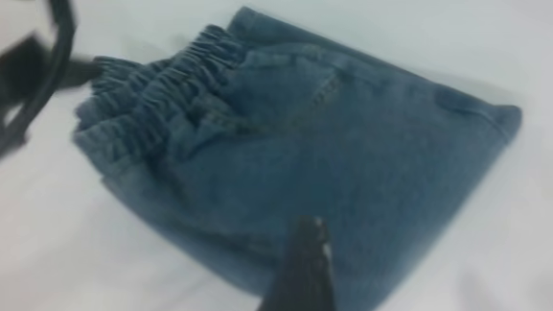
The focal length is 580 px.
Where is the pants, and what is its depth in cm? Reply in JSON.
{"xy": [342, 150], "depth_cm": 46.7}
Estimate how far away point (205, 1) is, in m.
0.579
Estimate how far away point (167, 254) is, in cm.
49.2
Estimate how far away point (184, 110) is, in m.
0.497
